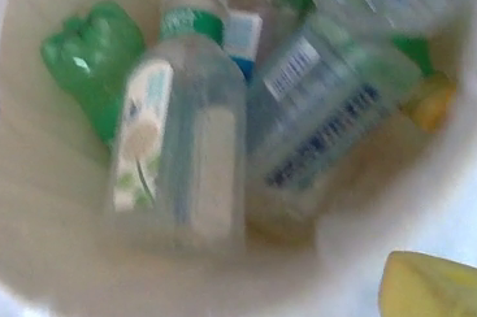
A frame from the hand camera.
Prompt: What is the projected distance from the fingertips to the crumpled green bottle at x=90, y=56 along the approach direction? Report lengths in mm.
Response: Something like 208 mm.

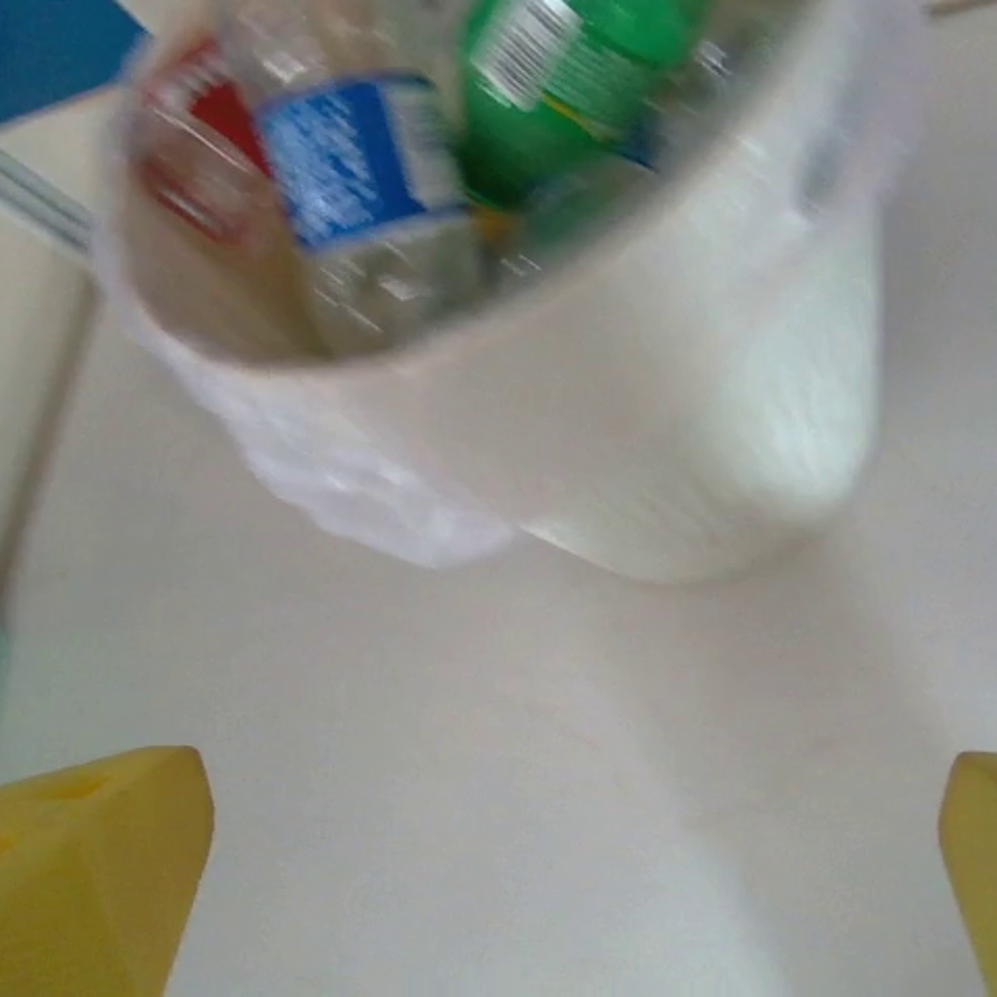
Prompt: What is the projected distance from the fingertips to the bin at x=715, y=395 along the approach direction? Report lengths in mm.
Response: Something like 169 mm.

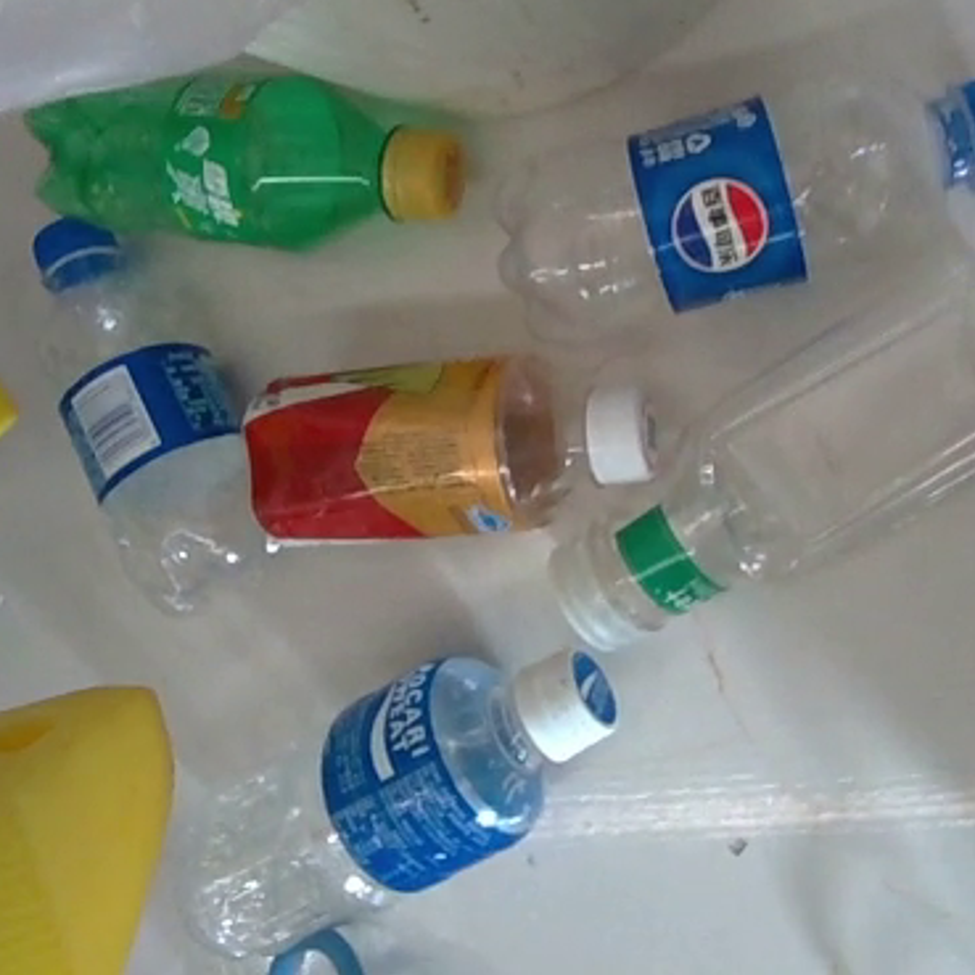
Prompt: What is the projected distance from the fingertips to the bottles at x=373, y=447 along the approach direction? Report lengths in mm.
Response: Something like 208 mm.

